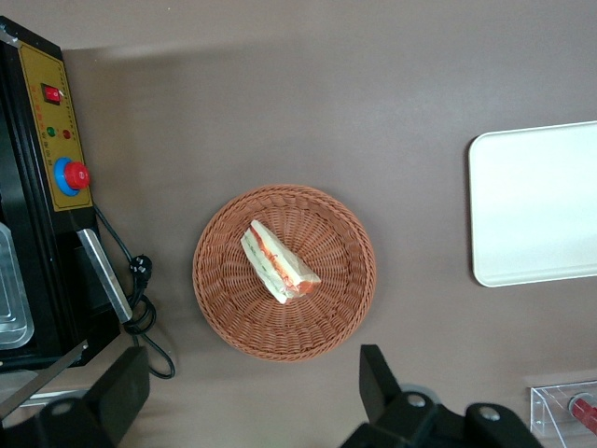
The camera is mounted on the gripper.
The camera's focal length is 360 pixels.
Q: For this image, is the sandwich @ <276, 261> less than 100 centimeters away from the camera?
A: Yes.
Q: How far away from the viewer does the tray @ <536, 205> sit? Answer in centimetres.
A: ~61.8 centimeters.
Q: How far is the spot at pixel <383, 434> from me, looking through this camera? Answer in centimetres.
A: ~8.4 centimeters.
